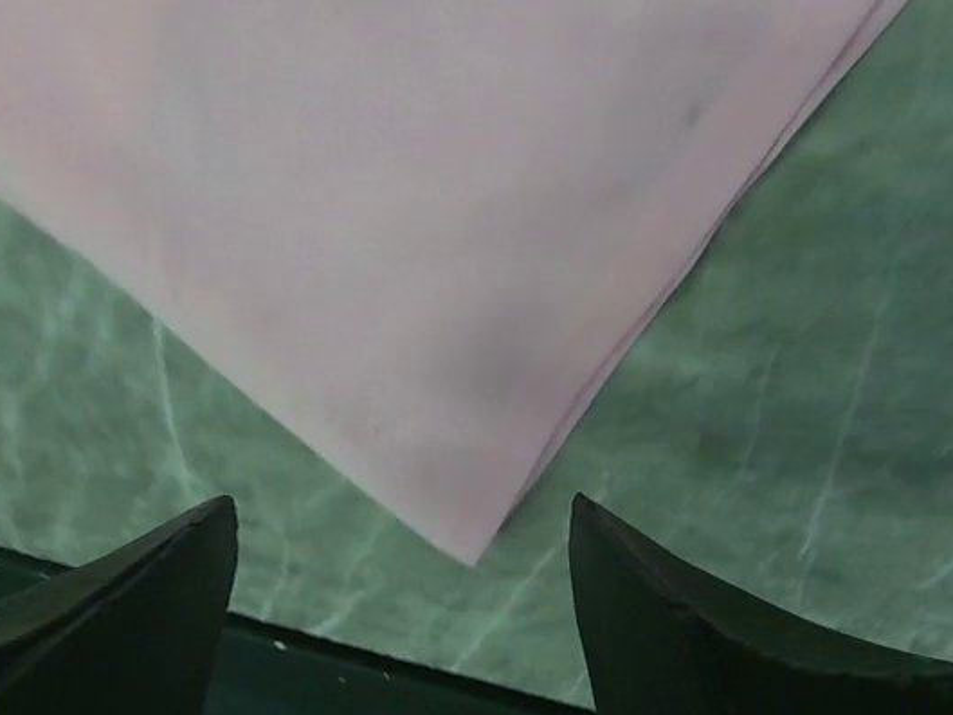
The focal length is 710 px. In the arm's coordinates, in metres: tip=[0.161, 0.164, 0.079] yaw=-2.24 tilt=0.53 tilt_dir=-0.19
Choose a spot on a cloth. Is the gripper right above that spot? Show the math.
Cloth: at (413, 217)
Spot straight below the gripper: (472, 400)
Gap right in the image: about -0.017 m
Gap up in the image: about 0.053 m
Image right, in the arm's axes = (cos(yaw), sin(yaw)) = (cos(-2.24), sin(-2.24)) = (-0.620, -0.784)
Image up, in the arm's axes = (-sin(yaw), cos(yaw)) = (0.784, -0.620)
Move = gap right * image right + gap up * image up = -0.017 * (-0.620, -0.784) + 0.053 * (0.784, -0.620) = (0.052, -0.020) m
Target = tip + move = (0.161, 0.164) + (0.052, -0.020) = (0.213, 0.144) m
Length of the move = sqrt(0.052^2 + (-0.020)^2) = 0.056 m
Lined up (within 0.02 m)? 0.056 >= 0.02, so no
